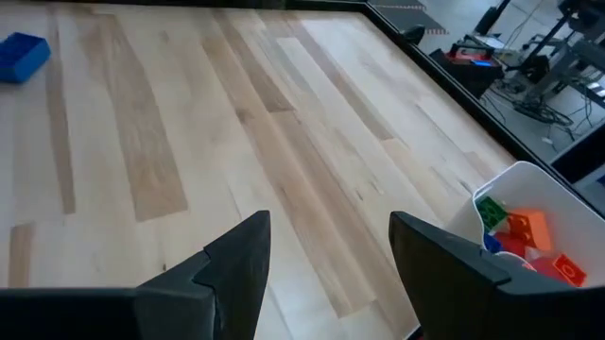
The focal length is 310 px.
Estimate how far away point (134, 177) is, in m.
0.303
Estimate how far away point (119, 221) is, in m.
0.271
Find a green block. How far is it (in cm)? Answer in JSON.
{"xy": [492, 212], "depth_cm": 36.2}
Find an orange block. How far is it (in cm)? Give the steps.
Location: (527, 225)
Edges: (524, 209), (533, 247)
Apparent size = sqrt((533 - 524)^2 + (247 - 209)^2) = 39 px
Real size ≈ 4.2 cm
Depth = focal length * real size / apparent size = 310 * 4.2 / 39 = 33.4 cm
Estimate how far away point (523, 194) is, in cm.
35.7
